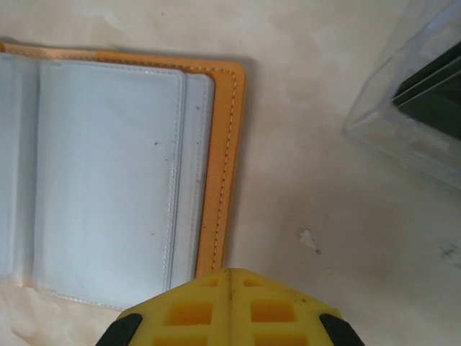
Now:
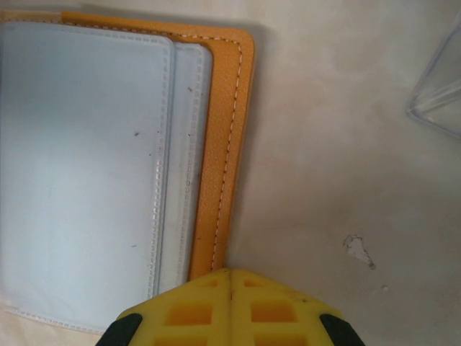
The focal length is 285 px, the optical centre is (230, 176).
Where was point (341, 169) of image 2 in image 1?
[293, 175]
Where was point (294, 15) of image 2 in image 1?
[258, 58]
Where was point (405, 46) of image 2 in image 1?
[339, 84]
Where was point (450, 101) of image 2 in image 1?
[372, 125]
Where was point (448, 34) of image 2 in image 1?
[368, 77]
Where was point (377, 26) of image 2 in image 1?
[318, 68]
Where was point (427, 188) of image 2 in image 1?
[358, 191]
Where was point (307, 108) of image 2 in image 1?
[267, 128]
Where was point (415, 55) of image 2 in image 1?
[347, 91]
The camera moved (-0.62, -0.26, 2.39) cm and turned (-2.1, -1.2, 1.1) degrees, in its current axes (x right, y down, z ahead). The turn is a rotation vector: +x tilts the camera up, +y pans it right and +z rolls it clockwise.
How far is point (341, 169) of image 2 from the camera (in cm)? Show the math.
In image 1: (293, 175)
Lens distortion: small
Corrected for the turn = (293, 175) rotated by (2.1, 1.2, -1.1) degrees = (299, 163)
Parallax in x = 299 - 341 = -42 px
Pixels from centre = 299 - 230 = 69 px
Depth = (focal length * move right - pixels from centre * move ahead) / parallax = (285 * (-0.62) - 69 * 2.39) / (-42) = (-176.7 - 164.91) / (-42) = -341.61 / (-42) = 8.1 cm
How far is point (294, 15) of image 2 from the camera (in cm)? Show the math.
In image 1: (258, 58)
Lens distortion: small
Corrected for the turn = (258, 58) rotated by (2.1, 1.2, -1.1) degrees = (262, 45)
Parallax in x = 262 - 294 = -32 px
Pixels from centre = 262 - 230 = 32 px
Depth = (focal length * move right - pixels from centre * move ahead) / parallax = (285 * (-0.62) - 32 * 2.39) / (-32) = (-176.7 - 76.48) / (-32) = -253.18 / (-32) = 7.9 cm
